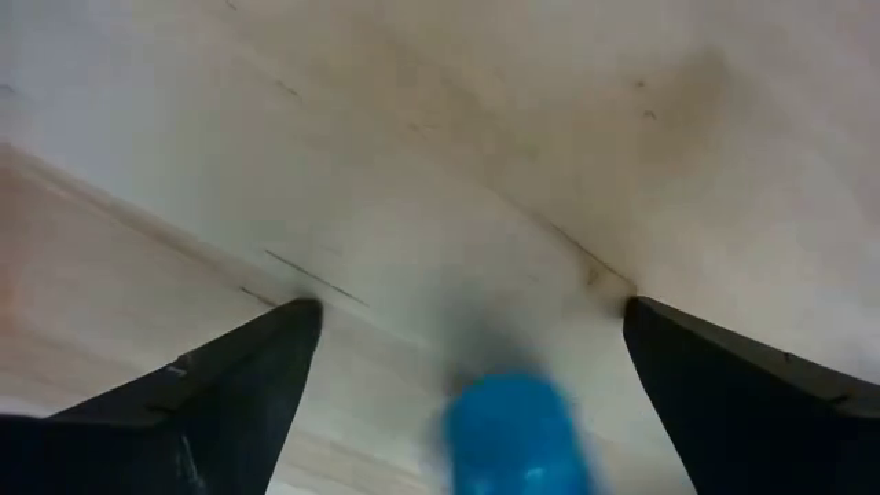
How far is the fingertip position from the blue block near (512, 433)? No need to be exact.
approx 3 cm
